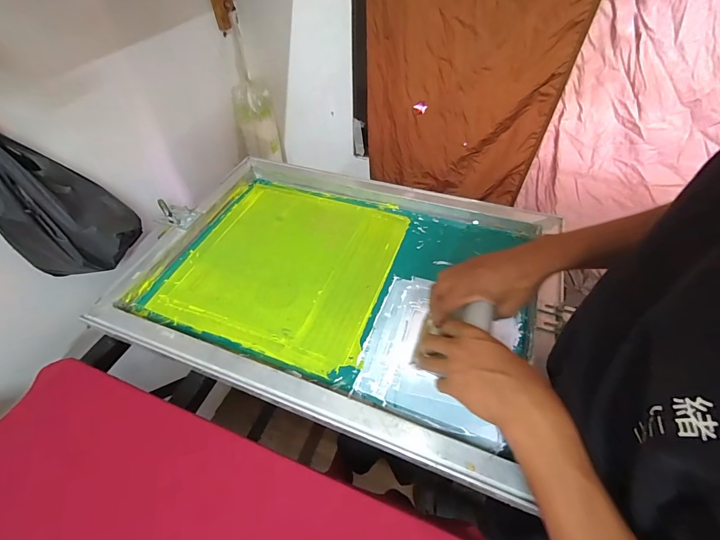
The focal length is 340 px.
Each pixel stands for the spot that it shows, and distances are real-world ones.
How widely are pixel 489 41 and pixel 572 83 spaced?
163 mm

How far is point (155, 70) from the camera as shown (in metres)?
0.68

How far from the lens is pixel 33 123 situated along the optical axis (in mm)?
501

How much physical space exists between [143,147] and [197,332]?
45.2cm

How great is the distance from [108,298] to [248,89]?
611 mm

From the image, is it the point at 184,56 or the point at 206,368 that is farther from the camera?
the point at 184,56

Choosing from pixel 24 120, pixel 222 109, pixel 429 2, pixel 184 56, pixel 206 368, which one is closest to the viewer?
pixel 206 368

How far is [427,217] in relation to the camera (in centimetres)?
66.0

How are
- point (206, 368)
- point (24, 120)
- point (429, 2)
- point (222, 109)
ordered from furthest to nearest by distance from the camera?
point (222, 109) → point (429, 2) → point (24, 120) → point (206, 368)

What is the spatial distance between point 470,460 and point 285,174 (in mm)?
631

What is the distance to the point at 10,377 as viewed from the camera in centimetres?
59.4

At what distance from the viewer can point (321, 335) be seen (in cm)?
49.3

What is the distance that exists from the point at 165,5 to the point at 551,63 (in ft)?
2.37

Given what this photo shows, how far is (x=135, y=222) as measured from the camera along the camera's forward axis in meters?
0.59

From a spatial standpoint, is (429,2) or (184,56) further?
(184,56)

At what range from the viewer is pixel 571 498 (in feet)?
0.78

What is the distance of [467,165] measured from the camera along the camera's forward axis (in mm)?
774

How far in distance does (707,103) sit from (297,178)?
68.7 centimetres

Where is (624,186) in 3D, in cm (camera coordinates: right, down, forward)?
(49.4, -15.5, 64.4)

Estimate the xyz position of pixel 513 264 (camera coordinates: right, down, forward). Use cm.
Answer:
(17.0, -0.5, 37.9)

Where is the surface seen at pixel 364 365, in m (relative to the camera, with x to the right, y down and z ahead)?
(0.005, 0.131, 0.462)

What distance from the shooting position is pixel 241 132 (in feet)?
2.99
